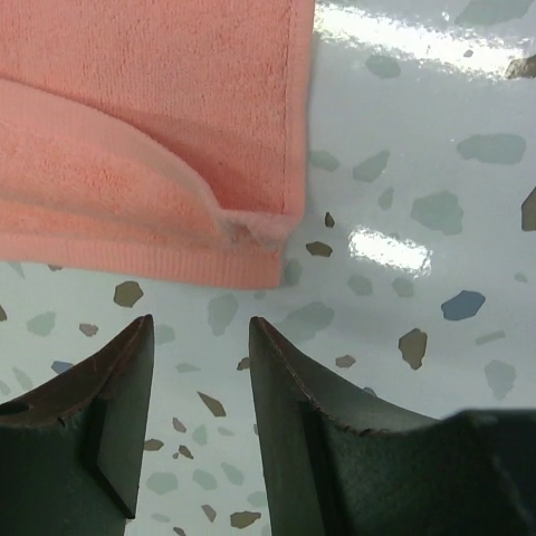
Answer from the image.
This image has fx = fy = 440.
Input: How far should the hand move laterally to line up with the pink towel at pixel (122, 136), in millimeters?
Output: 30 mm to the left
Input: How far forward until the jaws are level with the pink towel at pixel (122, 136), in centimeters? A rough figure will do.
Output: 6 cm
